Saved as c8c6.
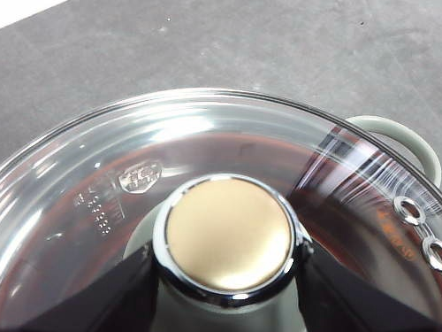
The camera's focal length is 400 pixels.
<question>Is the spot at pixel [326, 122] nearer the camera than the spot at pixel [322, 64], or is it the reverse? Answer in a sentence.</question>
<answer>The spot at pixel [326, 122] is nearer.</answer>
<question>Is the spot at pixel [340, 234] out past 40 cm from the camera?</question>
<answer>No.</answer>
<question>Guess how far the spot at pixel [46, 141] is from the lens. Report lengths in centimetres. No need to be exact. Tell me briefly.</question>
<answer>Roughly 22 cm.</answer>
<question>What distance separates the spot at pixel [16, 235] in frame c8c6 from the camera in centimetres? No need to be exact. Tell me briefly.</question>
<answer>Somewhere near 20 cm.</answer>
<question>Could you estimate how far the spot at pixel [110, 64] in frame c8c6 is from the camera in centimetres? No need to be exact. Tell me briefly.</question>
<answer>Around 46 cm.</answer>
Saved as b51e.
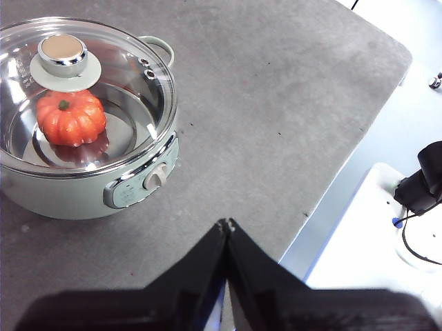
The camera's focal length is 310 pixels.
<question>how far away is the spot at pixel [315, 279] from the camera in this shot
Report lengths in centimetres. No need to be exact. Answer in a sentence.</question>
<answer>The spot at pixel [315, 279] sits about 45 cm away.</answer>
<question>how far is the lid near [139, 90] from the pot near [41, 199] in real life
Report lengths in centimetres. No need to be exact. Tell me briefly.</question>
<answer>About 20 cm apart.</answer>
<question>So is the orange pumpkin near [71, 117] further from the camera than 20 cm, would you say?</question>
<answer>Yes.</answer>
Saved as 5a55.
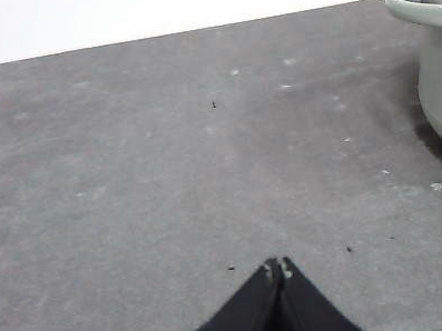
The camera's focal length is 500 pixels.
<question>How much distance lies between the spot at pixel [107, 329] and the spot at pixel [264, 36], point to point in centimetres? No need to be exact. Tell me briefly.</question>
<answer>Somewhere around 48 cm.</answer>
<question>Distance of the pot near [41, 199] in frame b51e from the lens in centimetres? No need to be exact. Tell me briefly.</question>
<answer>Estimated at 37 cm.</answer>
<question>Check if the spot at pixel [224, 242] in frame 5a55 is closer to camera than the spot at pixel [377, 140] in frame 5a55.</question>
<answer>Yes.</answer>
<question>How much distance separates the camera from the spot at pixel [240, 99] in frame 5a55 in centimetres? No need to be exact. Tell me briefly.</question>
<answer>Looks like 52 cm.</answer>
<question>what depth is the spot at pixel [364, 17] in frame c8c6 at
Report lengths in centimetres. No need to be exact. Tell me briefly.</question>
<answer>About 53 cm from the camera.</answer>
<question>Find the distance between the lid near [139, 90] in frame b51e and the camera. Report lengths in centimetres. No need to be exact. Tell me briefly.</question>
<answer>About 46 cm.</answer>
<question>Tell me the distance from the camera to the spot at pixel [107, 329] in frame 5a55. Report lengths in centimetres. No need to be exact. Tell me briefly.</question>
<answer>29 cm, roughly.</answer>
